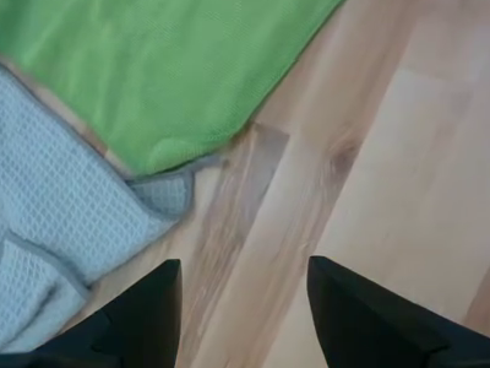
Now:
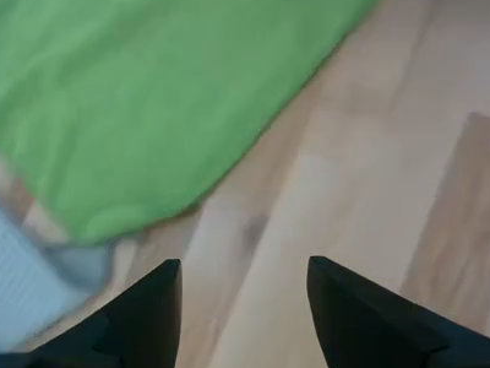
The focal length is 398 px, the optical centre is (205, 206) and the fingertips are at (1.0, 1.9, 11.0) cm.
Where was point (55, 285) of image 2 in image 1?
[137, 216]
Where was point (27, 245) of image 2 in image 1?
[109, 178]
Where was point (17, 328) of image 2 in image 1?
[105, 258]
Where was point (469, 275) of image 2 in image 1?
out of view
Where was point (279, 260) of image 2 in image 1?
[373, 187]
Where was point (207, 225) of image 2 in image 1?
[292, 150]
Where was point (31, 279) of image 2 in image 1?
[114, 211]
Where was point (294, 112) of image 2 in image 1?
[388, 22]
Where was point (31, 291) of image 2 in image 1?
[115, 223]
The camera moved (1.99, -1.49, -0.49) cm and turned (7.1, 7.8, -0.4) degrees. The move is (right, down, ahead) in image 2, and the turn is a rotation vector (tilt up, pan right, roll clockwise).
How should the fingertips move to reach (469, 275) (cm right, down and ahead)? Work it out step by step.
Match in image 1: out of view, so can't triangulate
Estimated depth ~ 22.3 cm
Right of the camera ~ 15.0 cm
Down from the camera ~ 3.9 cm
Offset = (right, down, depth) - fingertips = (15.0, 3.9, 22.3) - (1.0, 1.9, 11.0) = (14.0, 2.0, 11.3) cm
Between the fingers? no
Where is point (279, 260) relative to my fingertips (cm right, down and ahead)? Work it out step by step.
Match in image 1: (373, 187)
Lens distortion: small
Without the rotation = (373, 187) rotated by (-7.1, -7.8, 0.4) degrees = (312, 237)
Shift in x = 312 - 279 = 33 px
Pixels from centre = 312 - 205 = 107 px
Depth = (focal length * move right - pixels from centre * move ahead) / shift = (398 * 1.99 - 107 * (-0.49)) / 33 = (792.02 - (-52.43)) / 33 = 844.45 / 33 = 25.6 cm
Right of the camera = (x - centre x) * depth / focal length = (279 - 205) * 25.6 / 398 = 4.8 cm
Down from the camera = (y - centre y) * depth / focal length = (260 - 206) * 25.6 / 398 = 3.5 cm
Offset = (right, down, depth) - fingertips = (4.8, 3.5, 25.6) - (1.0, 1.9, 11.0) = (3.8, 1.6, 14.6) cm
Between the fingers? no
